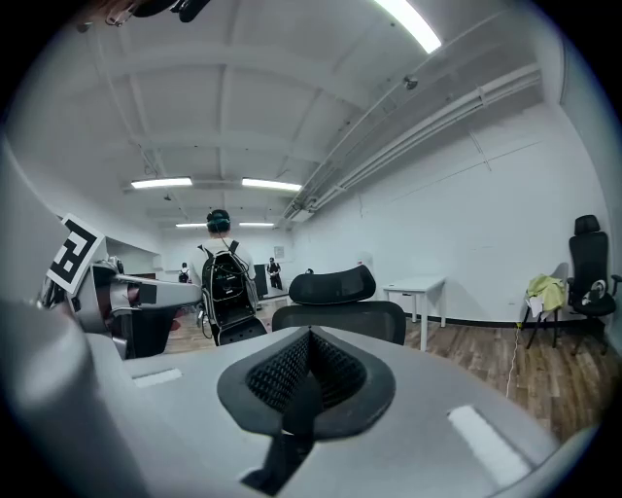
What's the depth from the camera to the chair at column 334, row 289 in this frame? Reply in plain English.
The range from the camera to the chair at column 334, row 289 is 0.61 meters.
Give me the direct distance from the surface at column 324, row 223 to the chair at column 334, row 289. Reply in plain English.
The real-world distance between the surface at column 324, row 223 and the chair at column 334, row 289 is approximately 3.96 meters.
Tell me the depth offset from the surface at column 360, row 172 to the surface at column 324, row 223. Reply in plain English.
Depth-wise, the surface at column 324, row 223 exceeds the surface at column 360, row 172 by 1.90 meters.
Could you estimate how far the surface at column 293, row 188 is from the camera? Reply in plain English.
The surface at column 293, row 188 sits 3.02 meters from the camera.
